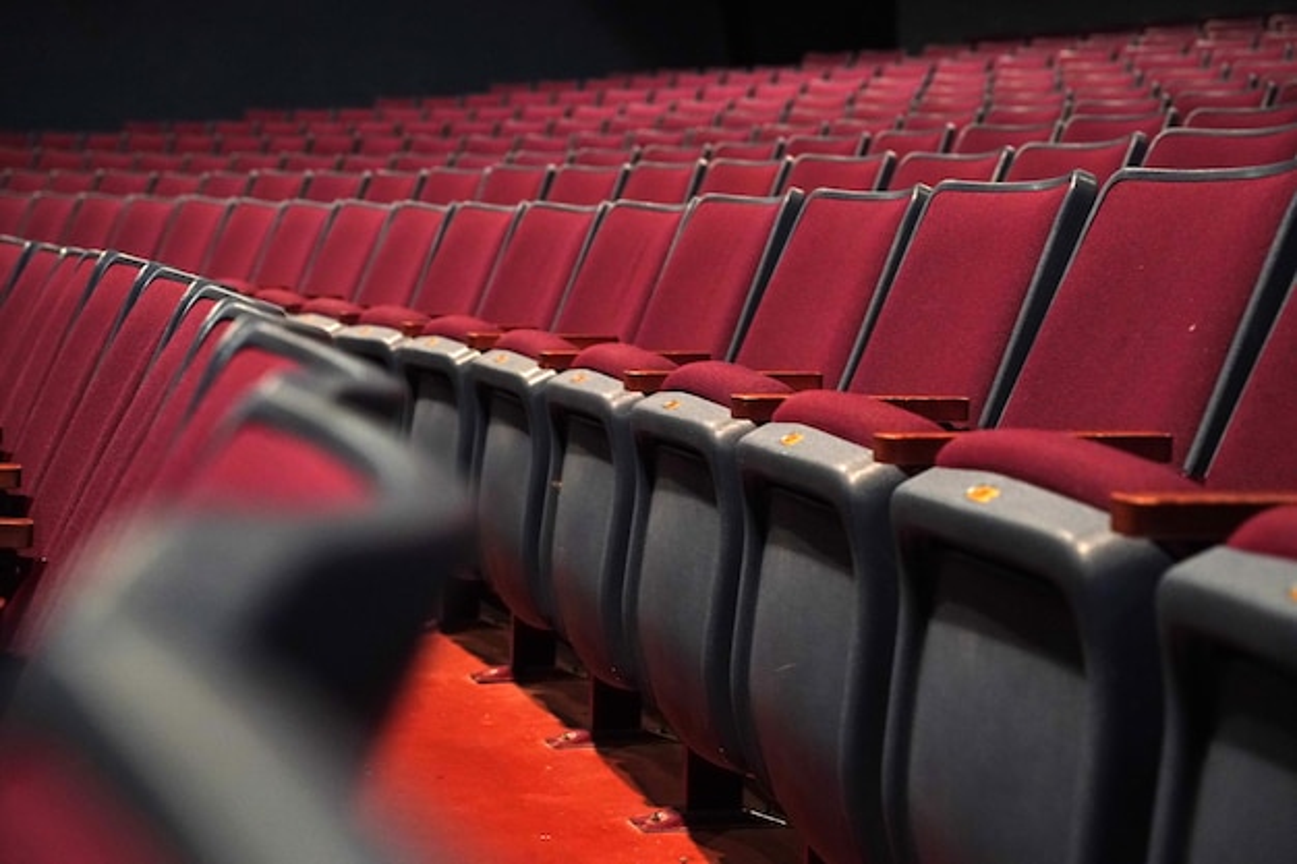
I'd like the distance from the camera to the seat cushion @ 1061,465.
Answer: approximately 3.42 metres
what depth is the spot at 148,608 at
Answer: approximately 2.42 metres
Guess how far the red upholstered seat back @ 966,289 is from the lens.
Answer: approximately 4.90 metres
